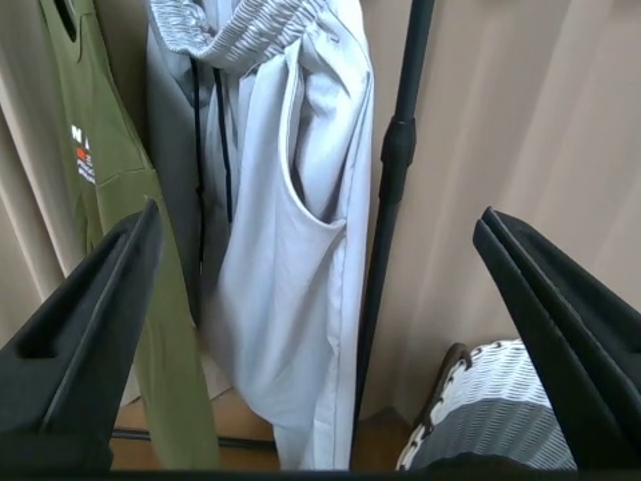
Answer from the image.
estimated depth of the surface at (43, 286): 80.5 cm
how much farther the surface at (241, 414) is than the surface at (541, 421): 20.3 cm
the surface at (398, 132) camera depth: 43.7 cm
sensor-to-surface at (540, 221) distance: 73.7 cm
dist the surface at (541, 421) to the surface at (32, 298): 99.2 cm
